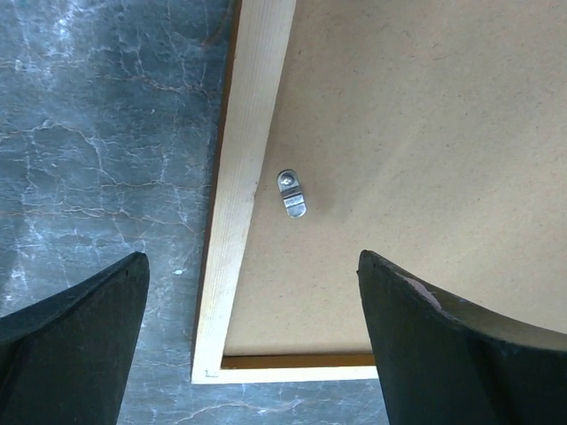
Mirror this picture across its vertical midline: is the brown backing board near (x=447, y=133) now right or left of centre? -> left
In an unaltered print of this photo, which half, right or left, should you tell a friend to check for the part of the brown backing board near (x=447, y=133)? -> right
